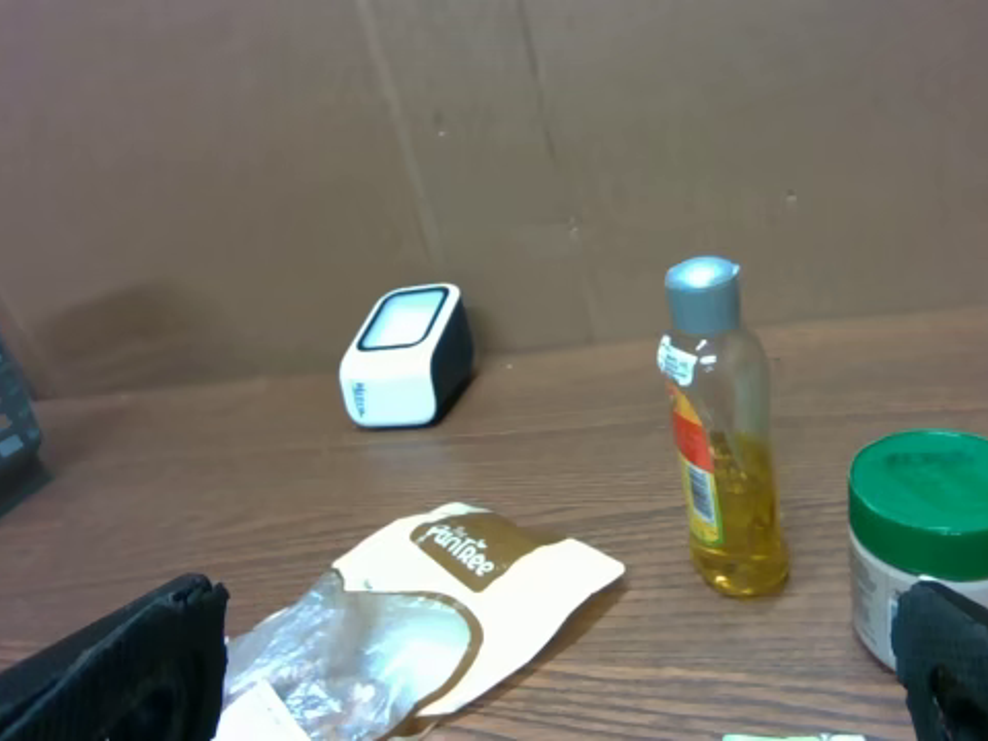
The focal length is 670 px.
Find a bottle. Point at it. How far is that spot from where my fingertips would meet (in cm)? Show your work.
Where the fingertips would meet: at (575, 613), depth ≈ 9.5 cm
Bottle: at (713, 353), depth ≈ 28.5 cm
Forward = object depth - fingertip depth = 28.5 - 9.5 = 19.0 cm
Right of the fingertips ≈ 5.8 cm
Down from the fingertips ≈ -4.1 cm
Total distance = √(forward² + right² + down²) = √(19.0² + 5.8² + (-4.1)²) = 20.3 cm
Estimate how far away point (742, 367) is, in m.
0.29
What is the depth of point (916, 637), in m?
0.09
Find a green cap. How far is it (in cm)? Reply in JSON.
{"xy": [941, 484], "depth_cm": 25.2}
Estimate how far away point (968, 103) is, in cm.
50.1
